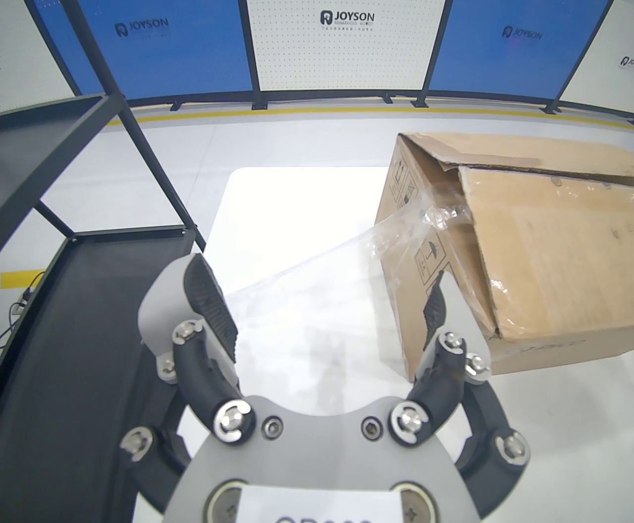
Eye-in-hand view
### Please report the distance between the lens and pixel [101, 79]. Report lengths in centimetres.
36.7 cm

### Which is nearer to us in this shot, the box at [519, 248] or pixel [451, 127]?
The box at [519, 248]

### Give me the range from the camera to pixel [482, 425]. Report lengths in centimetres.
6.9 cm

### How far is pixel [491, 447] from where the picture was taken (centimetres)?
6.0 cm

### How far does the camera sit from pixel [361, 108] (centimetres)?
199.7 cm

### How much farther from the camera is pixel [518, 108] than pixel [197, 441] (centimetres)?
185.5 cm

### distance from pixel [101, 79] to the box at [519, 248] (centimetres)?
63.2 cm

